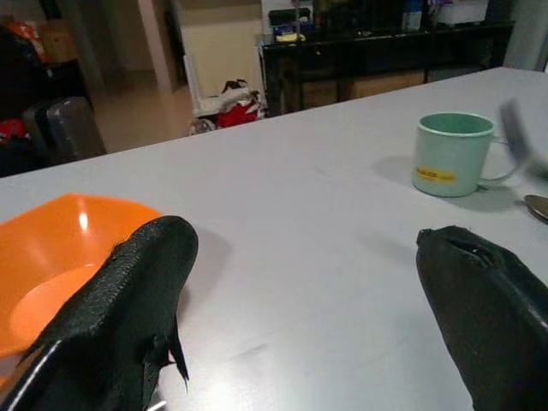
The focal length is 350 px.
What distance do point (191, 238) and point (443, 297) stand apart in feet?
0.220

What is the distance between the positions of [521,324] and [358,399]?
190mm

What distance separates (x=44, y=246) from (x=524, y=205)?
1.646 ft

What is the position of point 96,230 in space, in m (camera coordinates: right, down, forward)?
(-0.179, 0.023, 0.349)

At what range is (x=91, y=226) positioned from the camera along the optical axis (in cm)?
35.1

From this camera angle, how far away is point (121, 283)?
6.5 centimetres

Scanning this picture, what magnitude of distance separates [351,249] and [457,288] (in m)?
0.269

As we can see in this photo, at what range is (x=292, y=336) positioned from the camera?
0.268 m

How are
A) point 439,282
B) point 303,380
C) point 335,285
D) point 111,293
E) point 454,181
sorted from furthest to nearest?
point 454,181
point 335,285
point 303,380
point 439,282
point 111,293

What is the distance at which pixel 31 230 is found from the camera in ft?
1.106

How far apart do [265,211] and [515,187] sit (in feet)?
0.983

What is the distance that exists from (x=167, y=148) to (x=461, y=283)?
611mm

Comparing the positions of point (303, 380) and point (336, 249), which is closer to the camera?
point (303, 380)

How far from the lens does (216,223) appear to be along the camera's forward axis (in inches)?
15.87

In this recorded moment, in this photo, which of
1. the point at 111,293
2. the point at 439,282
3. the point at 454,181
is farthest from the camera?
the point at 454,181

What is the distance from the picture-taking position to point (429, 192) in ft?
1.354

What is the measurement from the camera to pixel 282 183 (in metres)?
0.471

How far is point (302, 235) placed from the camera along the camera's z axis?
1.222 feet

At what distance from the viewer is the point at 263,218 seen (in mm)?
404

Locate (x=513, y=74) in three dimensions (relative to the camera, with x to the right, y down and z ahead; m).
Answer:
(0.598, -0.335, 0.875)

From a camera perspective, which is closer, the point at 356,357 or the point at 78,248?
the point at 356,357

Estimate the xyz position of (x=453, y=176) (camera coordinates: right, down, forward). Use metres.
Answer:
(0.199, -0.035, 0.391)

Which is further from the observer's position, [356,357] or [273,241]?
[273,241]
